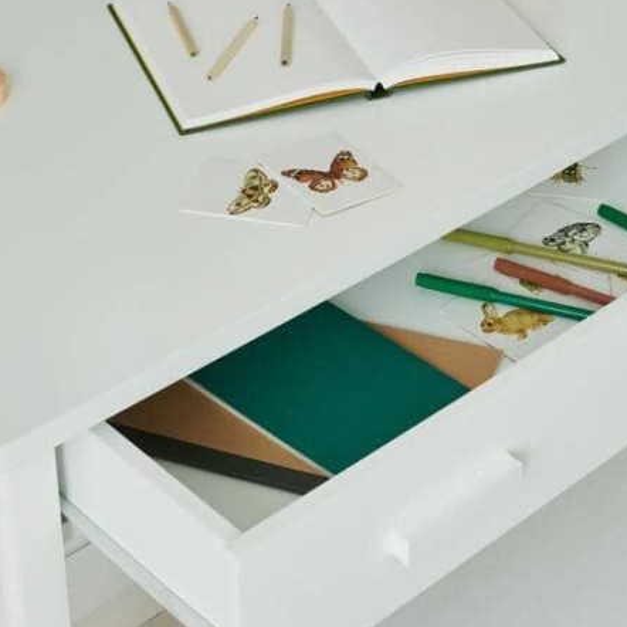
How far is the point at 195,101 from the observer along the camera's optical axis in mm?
1462

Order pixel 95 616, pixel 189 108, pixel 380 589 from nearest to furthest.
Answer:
pixel 380 589 → pixel 189 108 → pixel 95 616

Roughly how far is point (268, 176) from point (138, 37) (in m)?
0.23

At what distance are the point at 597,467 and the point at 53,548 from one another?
1.59ft

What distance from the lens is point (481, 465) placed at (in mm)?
1251

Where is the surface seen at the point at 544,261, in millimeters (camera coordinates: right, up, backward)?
(184, 41, -1518)

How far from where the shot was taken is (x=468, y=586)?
4.89ft

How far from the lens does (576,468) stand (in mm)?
1339

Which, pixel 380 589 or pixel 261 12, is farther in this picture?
pixel 261 12

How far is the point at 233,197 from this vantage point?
1364 millimetres

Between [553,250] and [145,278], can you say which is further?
[553,250]

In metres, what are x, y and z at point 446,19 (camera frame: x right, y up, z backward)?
(0.11, 0.24, -1.55)

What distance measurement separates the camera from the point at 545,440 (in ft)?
4.24

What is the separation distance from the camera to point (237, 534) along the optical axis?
113cm

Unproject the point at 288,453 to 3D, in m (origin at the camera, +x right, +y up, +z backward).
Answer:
(-0.02, -0.10, -1.34)

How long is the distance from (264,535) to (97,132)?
17.5 inches

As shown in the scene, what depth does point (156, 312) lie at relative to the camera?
4.10 ft

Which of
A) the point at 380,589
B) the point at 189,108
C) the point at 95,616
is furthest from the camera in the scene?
the point at 95,616

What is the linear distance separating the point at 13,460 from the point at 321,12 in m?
0.58

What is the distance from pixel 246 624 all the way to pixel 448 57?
54cm

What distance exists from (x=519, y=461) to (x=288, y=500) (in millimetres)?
158

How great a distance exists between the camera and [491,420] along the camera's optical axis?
124 centimetres
